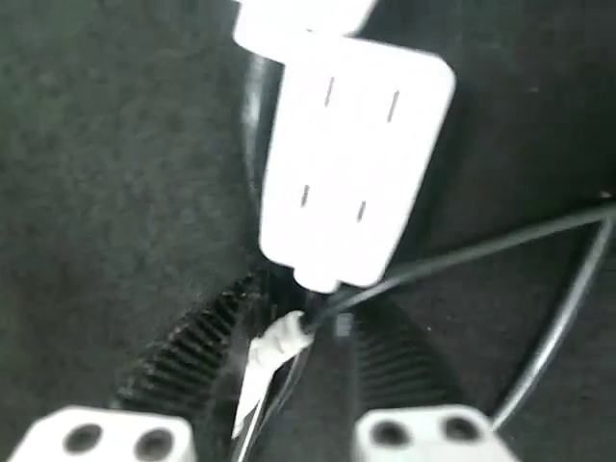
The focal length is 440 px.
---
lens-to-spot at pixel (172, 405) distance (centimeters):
8
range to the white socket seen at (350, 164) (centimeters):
11
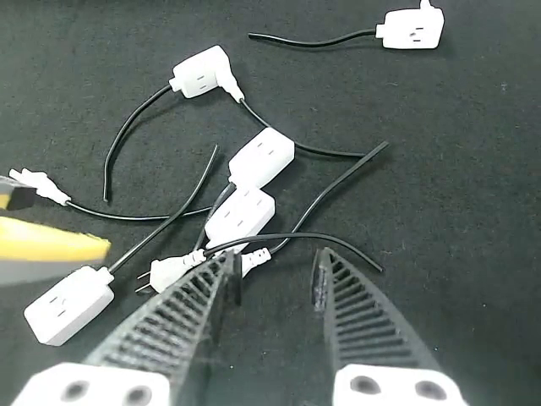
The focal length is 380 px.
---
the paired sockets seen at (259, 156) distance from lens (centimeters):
29
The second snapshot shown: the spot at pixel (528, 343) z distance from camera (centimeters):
22
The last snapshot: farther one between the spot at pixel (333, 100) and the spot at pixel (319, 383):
spot at pixel (333, 100)
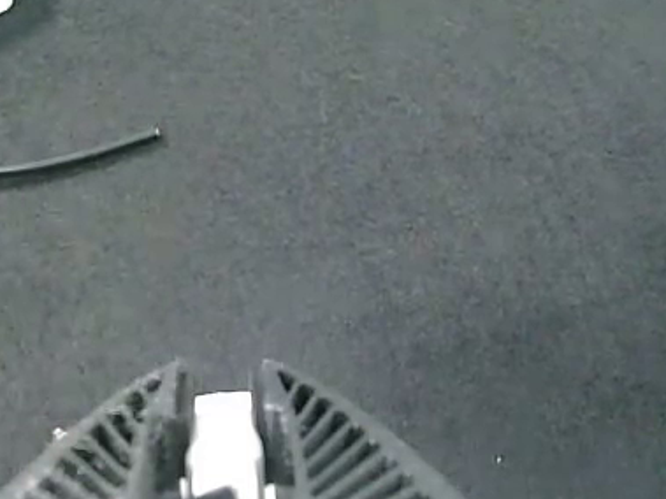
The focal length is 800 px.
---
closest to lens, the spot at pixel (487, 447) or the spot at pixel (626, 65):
spot at pixel (487, 447)
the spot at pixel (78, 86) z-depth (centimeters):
25
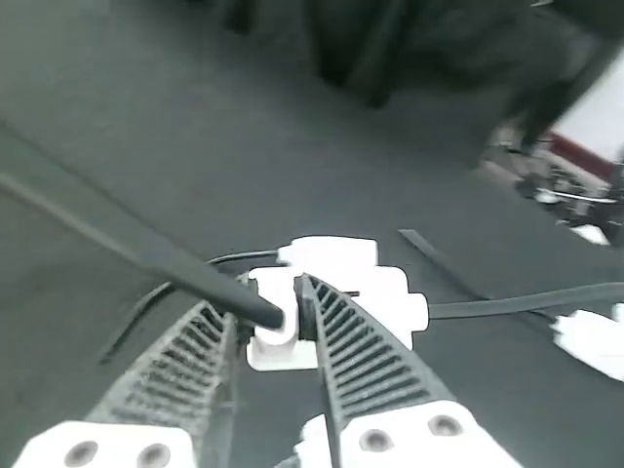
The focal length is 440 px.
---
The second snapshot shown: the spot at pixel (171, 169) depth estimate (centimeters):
31
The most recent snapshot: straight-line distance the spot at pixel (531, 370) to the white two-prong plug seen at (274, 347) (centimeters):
25
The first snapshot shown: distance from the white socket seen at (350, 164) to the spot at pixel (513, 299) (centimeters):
6
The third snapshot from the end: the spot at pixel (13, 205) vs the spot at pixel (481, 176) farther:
spot at pixel (481, 176)
